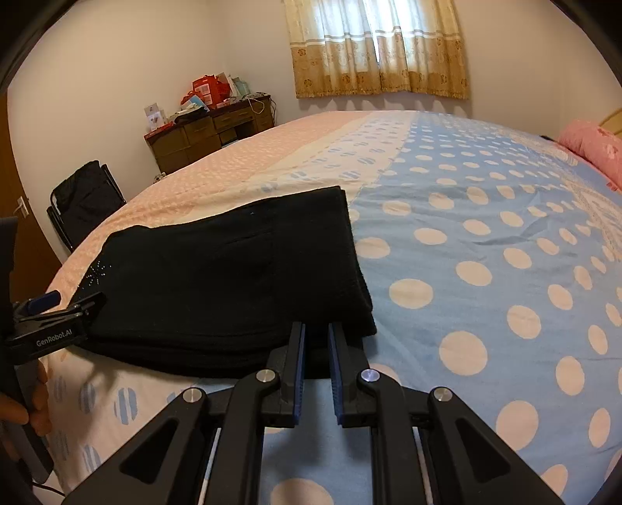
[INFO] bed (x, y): (466,241)
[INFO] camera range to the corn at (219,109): Corn not visible.
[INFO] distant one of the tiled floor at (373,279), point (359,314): No tiled floor in this image.
